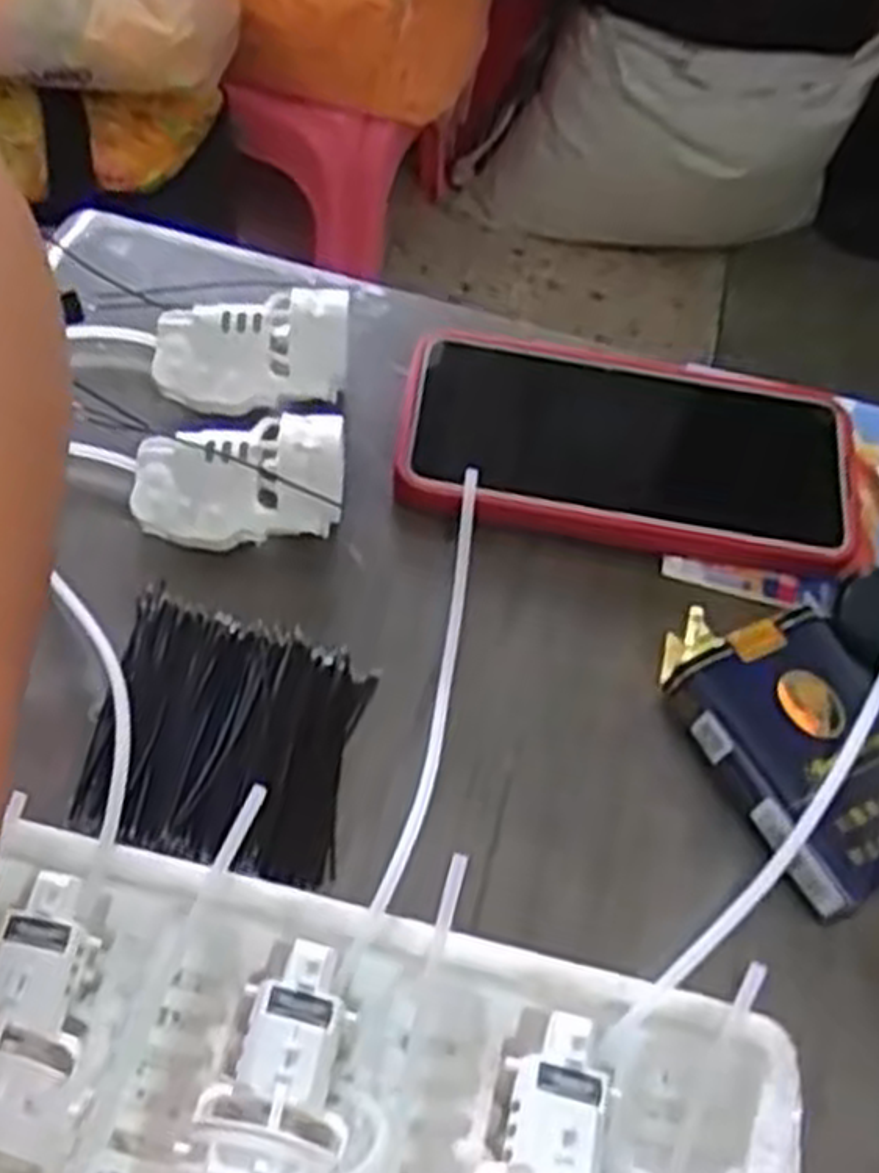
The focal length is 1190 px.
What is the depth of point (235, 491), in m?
0.371
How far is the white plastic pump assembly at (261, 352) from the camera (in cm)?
41.8
